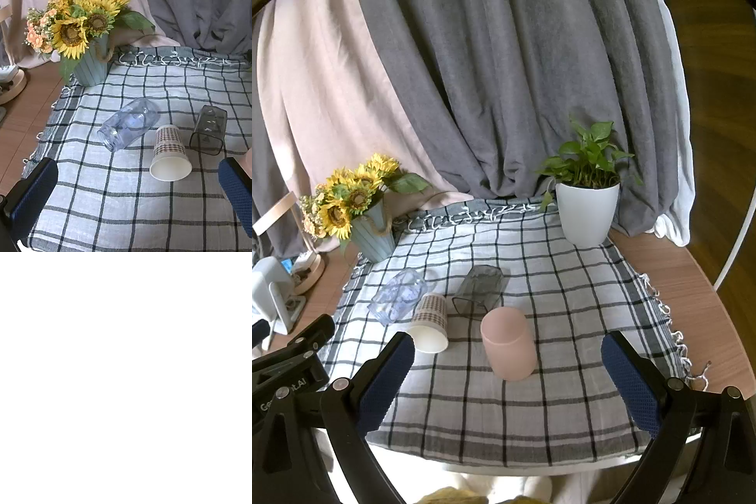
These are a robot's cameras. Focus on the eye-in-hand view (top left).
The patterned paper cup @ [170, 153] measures 61mm across.
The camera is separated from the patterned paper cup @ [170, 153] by 307mm.
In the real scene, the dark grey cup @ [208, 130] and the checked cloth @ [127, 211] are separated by 209mm, point to point.
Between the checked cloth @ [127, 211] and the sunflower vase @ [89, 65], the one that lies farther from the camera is the sunflower vase.
